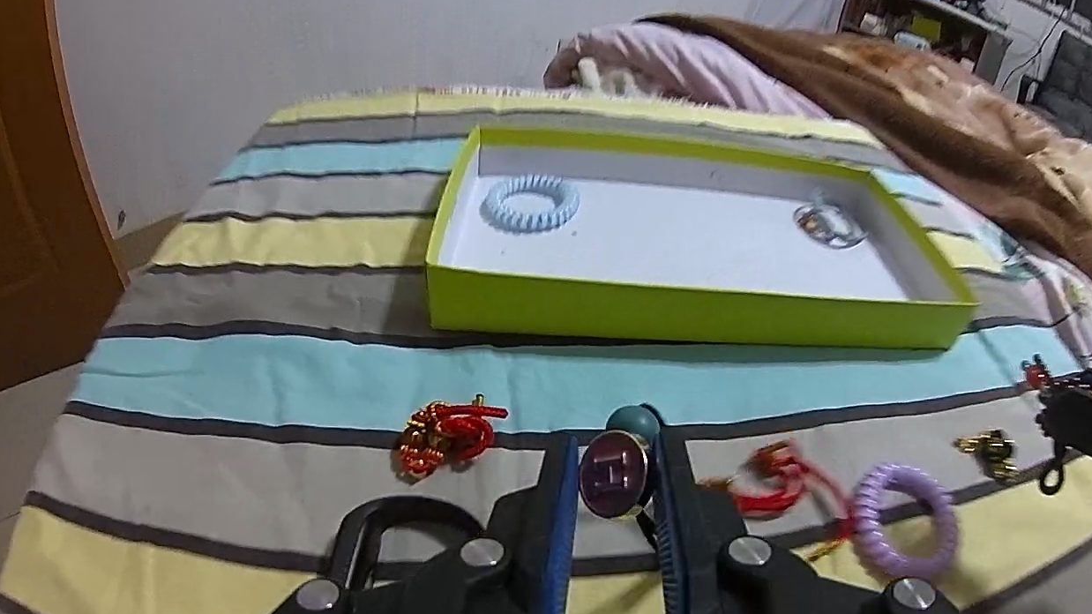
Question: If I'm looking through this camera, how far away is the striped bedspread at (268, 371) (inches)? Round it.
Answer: About 8 in.

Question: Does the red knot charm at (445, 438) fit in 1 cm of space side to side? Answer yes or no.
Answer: No.

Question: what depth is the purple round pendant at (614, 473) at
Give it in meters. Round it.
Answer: Its depth is about 0.11 m.

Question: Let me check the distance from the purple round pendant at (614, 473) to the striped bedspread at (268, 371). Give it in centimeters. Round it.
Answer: Best guess: 17 cm.

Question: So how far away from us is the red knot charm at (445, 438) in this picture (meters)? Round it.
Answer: Looks like 0.18 m.

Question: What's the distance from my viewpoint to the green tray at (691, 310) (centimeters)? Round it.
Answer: Looks like 22 cm.

